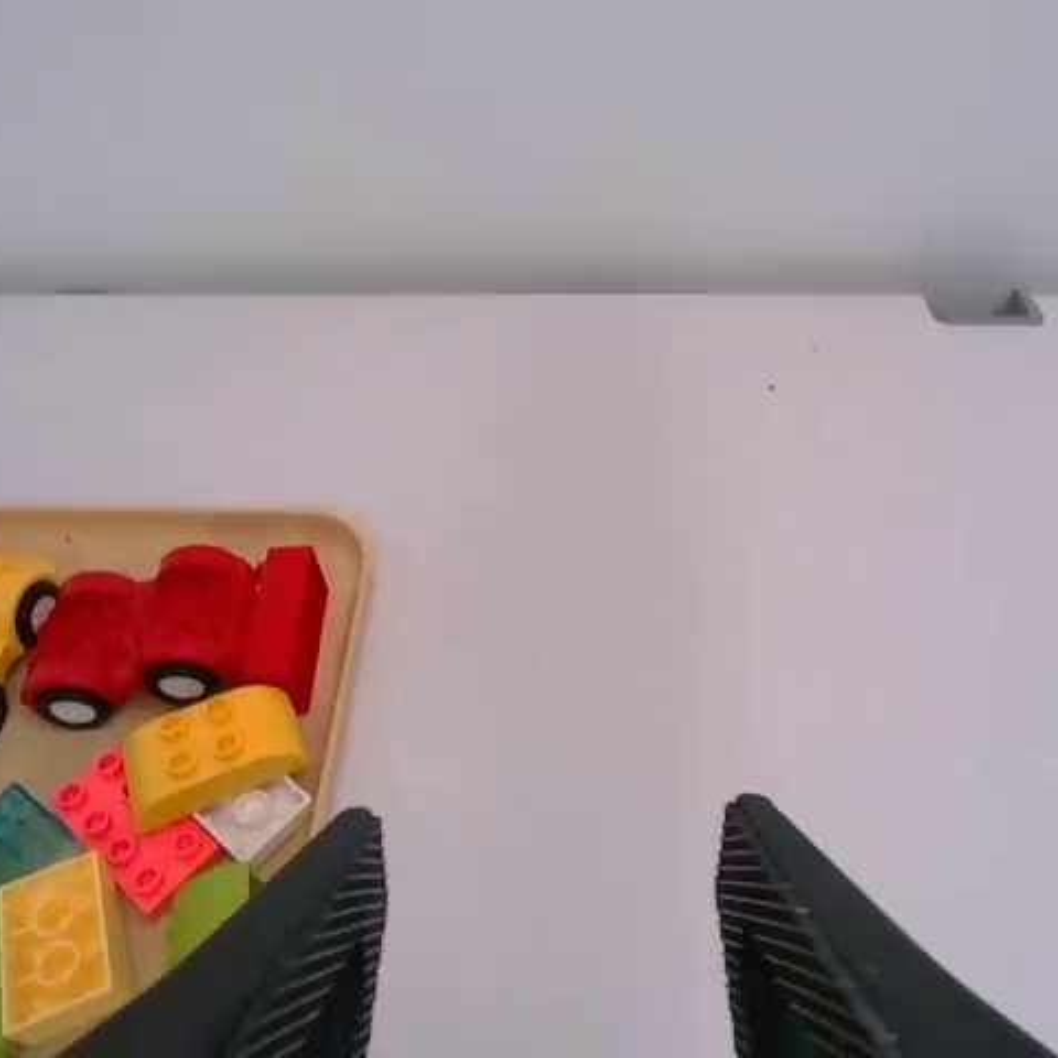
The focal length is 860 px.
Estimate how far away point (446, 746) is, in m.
0.344
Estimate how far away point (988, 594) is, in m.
0.389
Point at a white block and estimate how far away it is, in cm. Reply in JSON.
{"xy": [256, 818], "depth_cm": 30.9}
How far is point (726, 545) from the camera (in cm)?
40.7
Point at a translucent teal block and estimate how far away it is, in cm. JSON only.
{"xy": [9, 838], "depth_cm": 29.1}
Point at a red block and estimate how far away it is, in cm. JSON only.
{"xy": [285, 624], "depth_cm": 34.3}
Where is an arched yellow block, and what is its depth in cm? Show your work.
Pixel: (217, 757)
Edge pixels: (191, 706), (226, 797)
Apparent size = sqrt((226 - 191)^2 + (797 - 706)^2) = 97 px
Physical size: about 3.5 cm
Distance from the camera = focal length * physical size / apparent size = 860 * 3.5 / 97 = 31.0 cm
